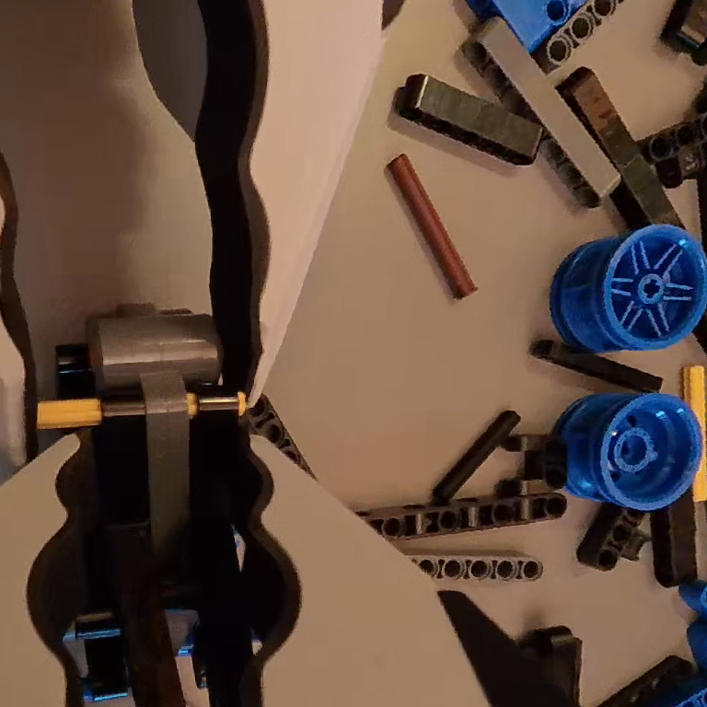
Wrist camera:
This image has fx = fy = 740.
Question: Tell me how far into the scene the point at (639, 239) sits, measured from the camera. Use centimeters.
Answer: 21.5 cm

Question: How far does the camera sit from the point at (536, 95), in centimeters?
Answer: 21.9 cm

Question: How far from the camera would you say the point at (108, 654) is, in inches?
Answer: 5.3 in

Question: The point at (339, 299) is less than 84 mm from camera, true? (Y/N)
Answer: N

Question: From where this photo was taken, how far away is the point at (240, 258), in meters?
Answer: 0.127 m

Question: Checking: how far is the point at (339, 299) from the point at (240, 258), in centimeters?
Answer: 7.7 cm

